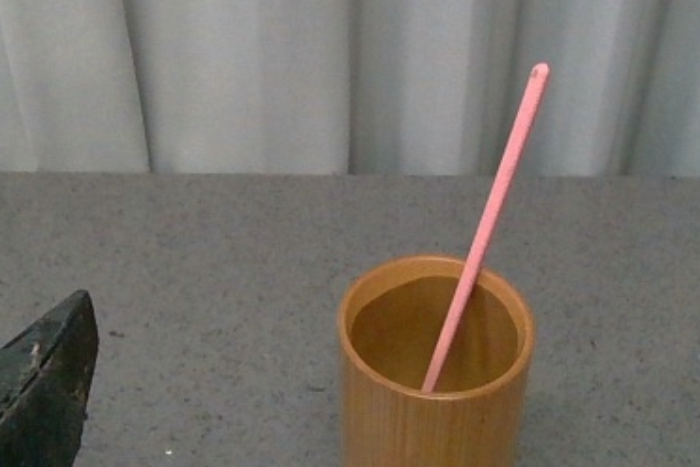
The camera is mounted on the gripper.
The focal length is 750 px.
Operator: Based on this wrist cam shot, is the cup left of where the TCP is now? Yes or no?
Robot: No
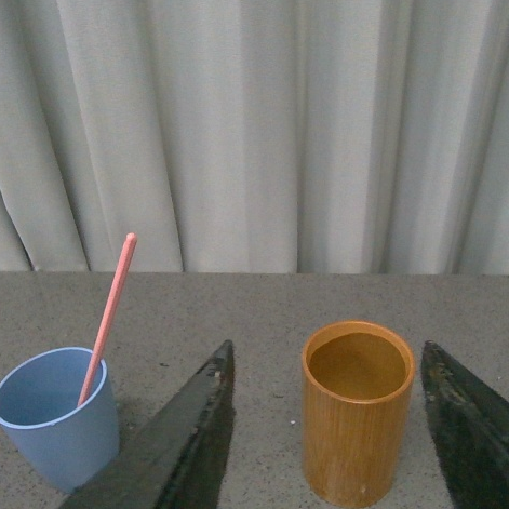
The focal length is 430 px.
Operator: Based on this wrist cam shot, is the cup near (66, 439) left of where the TCP is now? Yes or no?
Robot: Yes
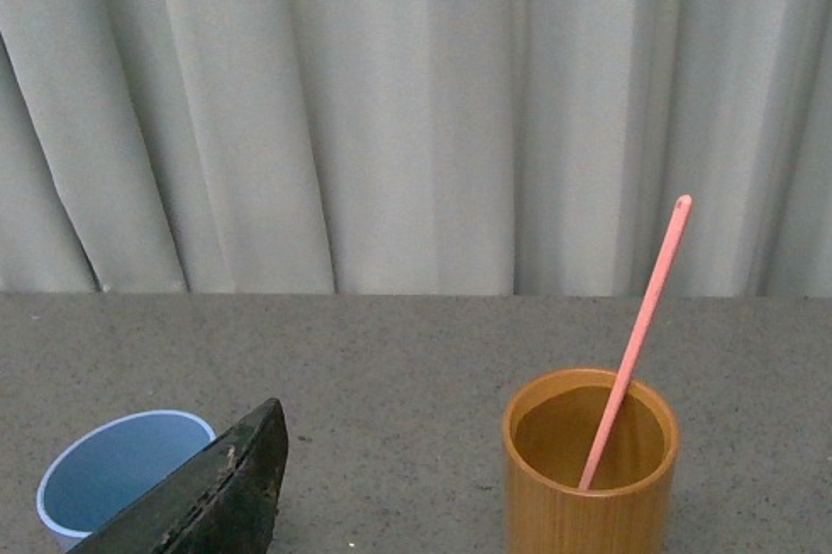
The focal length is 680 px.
Operator: Based on this wrist cam shot, is the cup near (583, 549) left of where the TCP is now? Yes or no?
Robot: No
